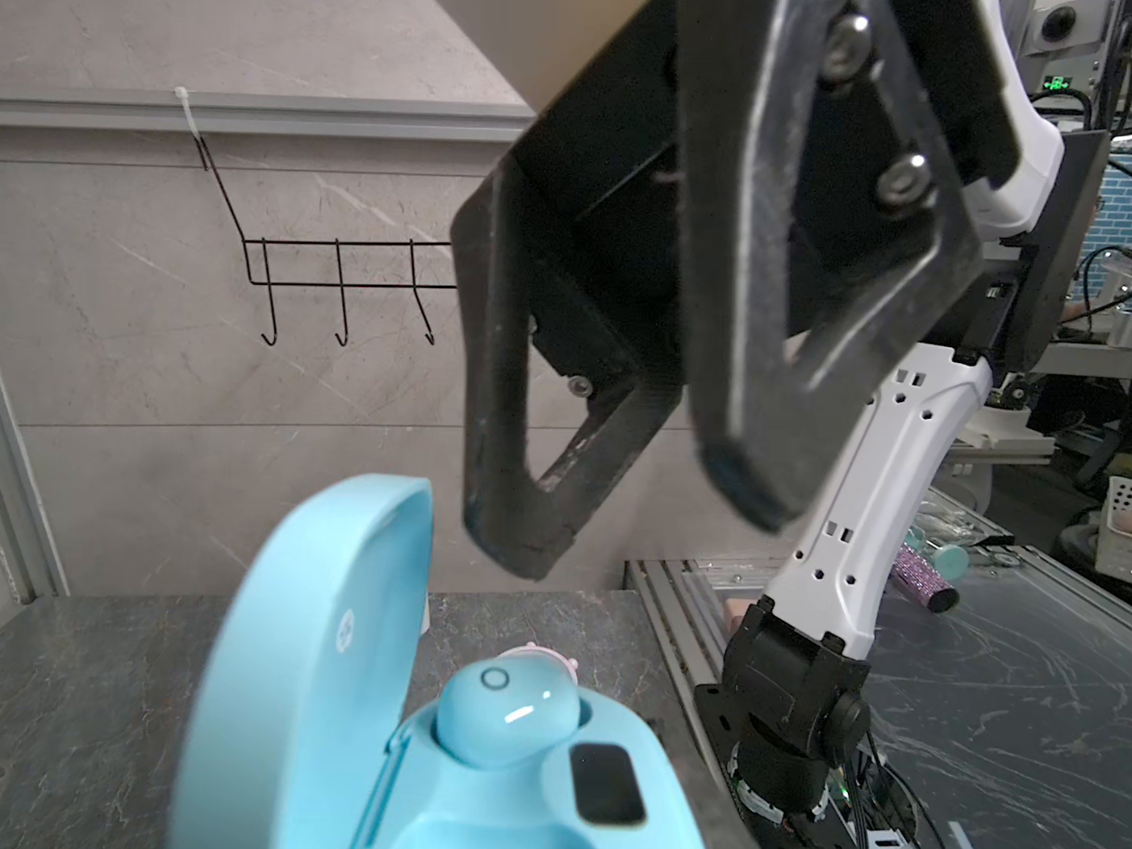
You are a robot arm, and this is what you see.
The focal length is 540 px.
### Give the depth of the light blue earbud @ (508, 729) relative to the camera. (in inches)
Depth: 2.9 inches.

